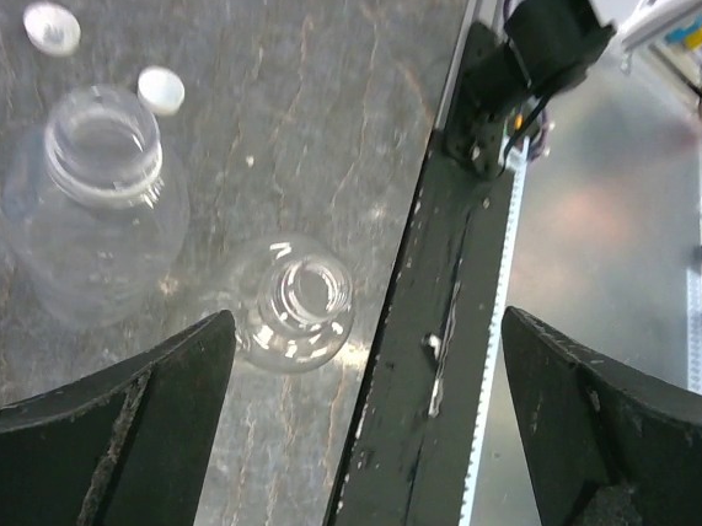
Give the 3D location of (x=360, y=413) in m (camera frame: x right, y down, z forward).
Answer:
(0.008, 0.120, 0.382)

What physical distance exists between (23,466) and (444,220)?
43.5cm

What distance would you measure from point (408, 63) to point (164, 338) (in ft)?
1.188

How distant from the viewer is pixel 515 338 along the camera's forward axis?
0.433 feet

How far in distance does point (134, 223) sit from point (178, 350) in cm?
7.8

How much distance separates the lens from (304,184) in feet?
1.331

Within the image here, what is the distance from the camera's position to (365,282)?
0.413 meters

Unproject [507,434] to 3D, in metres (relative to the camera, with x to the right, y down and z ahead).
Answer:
(0.147, 0.162, 0.446)

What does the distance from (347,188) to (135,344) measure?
0.690 ft

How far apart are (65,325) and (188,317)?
0.072 meters

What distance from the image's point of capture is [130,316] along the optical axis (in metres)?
0.320

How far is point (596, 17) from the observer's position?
400mm

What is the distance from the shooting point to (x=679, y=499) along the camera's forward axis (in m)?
0.065

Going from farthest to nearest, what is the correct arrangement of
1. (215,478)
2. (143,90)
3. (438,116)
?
1. (438,116)
2. (143,90)
3. (215,478)

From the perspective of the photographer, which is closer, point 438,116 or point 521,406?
point 521,406

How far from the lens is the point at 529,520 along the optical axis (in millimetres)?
435

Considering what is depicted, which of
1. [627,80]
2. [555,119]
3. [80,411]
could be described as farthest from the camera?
[627,80]

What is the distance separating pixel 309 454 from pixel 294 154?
0.239 m

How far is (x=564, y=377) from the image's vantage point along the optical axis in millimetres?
101

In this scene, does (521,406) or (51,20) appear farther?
(51,20)

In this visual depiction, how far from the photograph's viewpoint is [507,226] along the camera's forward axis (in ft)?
1.674

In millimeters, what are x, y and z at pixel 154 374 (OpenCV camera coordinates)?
(-39, 22, 97)

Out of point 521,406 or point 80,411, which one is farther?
point 521,406
